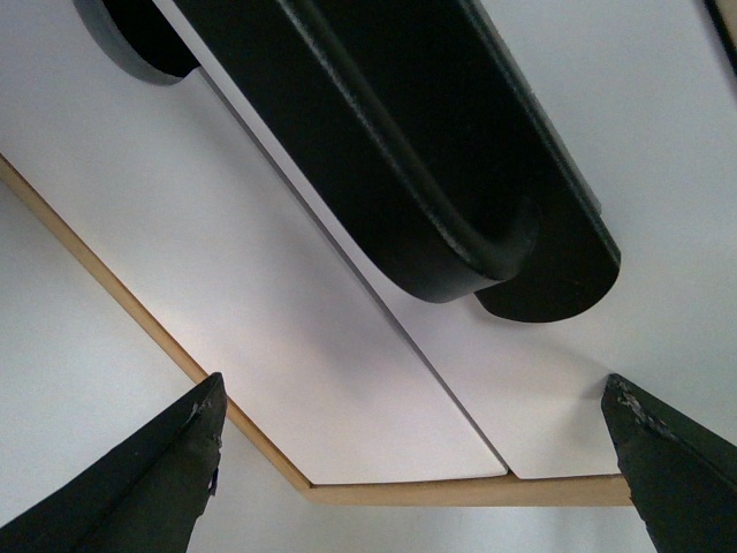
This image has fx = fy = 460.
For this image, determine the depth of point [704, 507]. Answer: 7.4 centimeters
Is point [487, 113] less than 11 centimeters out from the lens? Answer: Yes
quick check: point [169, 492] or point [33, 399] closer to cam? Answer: Point [169, 492]
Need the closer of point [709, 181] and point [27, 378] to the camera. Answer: Point [709, 181]
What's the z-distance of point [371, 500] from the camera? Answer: 18.2 centimeters
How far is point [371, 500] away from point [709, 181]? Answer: 16.1 centimeters
